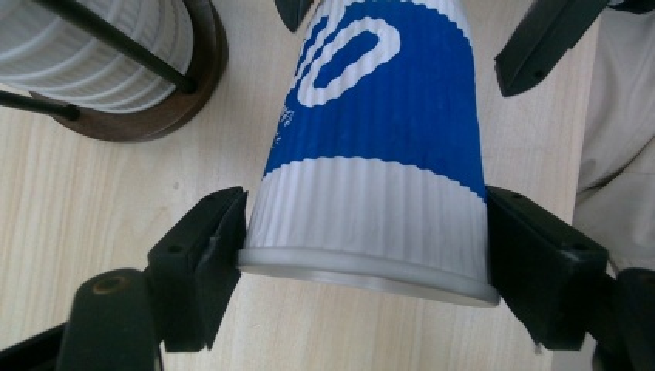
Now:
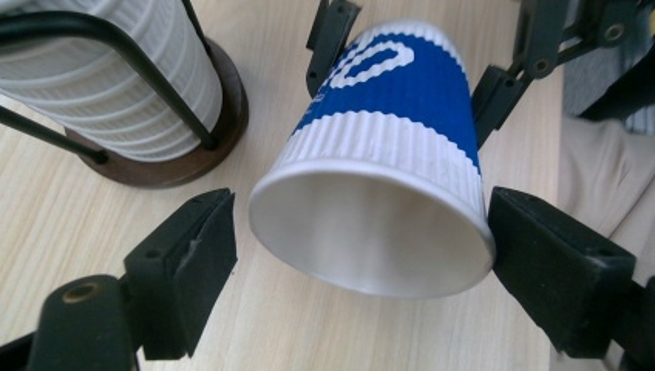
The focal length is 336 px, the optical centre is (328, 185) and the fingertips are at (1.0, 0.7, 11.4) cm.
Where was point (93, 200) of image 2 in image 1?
[76, 159]
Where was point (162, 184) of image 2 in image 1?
[144, 137]
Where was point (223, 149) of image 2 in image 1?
[203, 90]
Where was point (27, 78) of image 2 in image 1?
out of view
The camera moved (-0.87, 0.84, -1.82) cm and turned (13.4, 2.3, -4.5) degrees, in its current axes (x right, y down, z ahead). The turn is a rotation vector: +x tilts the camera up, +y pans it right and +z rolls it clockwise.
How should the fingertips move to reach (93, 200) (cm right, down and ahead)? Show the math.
Same point in image 1: (76, 159)
Lens distortion: small
Corrected for the turn = (76, 159) rotated by (-13.4, -2.3, 4.5) degrees = (53, 217)
Shift in x = 53 - 93 = -40 px
Pixels from centre = 53 - 328 = -275 px
Depth = (focal length * move right - pixels from centre * move ahead) / shift = (336 * (-0.87) - (-275) * (-1.82)) / (-40) = (-292.32 - 500.5) / (-40) = -792.82 / (-40) = 19.8 cm
Right of the camera ≈ -14.0 cm
Down from the camera ≈ 0.9 cm
From the fingertips = (right, down, depth) - fingertips = (-14.0, 0.9, 19.8) - (1.0, 0.7, 11.4) = (-15.0, 0.2, 8.4) cm
Would the fingertips close on that exact spot? no
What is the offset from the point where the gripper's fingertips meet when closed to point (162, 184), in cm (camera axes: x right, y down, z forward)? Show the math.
Same point in image 1: (144, 137)
Lens distortion: small
Corrected for the turn = (144, 137) rotated by (-13.4, -2.3, 4.5) degrees = (130, 201)
Shift in x = 130 - 162 = -32 px
Pixels from centre = 130 - 328 = -198 px
Depth = (focal length * move right - pixels from centre * move ahead) / shift = (336 * (-0.87) - (-198) * (-1.82)) / (-32) = (-292.32 - 360.36) / (-32) = -652.68 / (-32) = 20.4 cm
Right of the camera = (x - centre x) * depth / focal length = (162 - 328) * 20.4 / 336 = -10.1 cm
Down from the camera = (y - centre y) * depth / focal length = (184 - 185) * 20.4 / 336 = -0.1 cm
From the fingertips = (right, down, depth) - fingertips = (-10.1, -0.1, 20.4) - (1.0, 0.7, 11.4) = (-11.1, -0.8, 9.0) cm
Would the fingertips close on that exact spot? no
